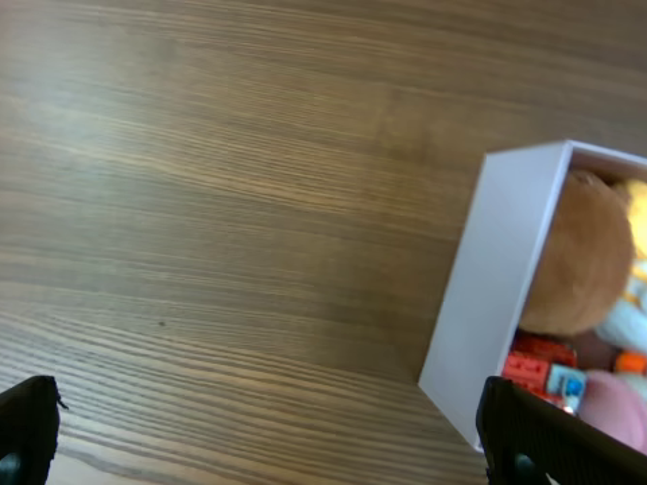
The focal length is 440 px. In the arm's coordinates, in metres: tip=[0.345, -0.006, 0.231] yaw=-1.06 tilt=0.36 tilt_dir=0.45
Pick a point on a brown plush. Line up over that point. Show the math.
Brown plush: pixel (587, 256)
Where the gripper would land: (263, 258)
Offset right in the image: about 0.193 m
Offset up in the image: about 0.013 m
Image right, in the arm's axes = (cos(yaw), sin(yaw)) = (cos(-1.06), sin(-1.06)) = (0.489, -0.872)
Image up, in the arm's axes = (-sin(yaw), cos(yaw)) = (0.872, 0.489)
Move = offset right * image right + offset up * image up = 0.193 * (0.489, -0.872) + 0.013 * (0.872, 0.489) = (0.106, -0.162) m
Goal = tip + move = (0.345, -0.006) + (0.106, -0.162) = (0.451, -0.168) m
Length of the move = sqrt(0.106^2 + (-0.162)^2) = 0.194 m
Lined up before the move (within 0.02 m)? 0.194 >= 0.02, so no
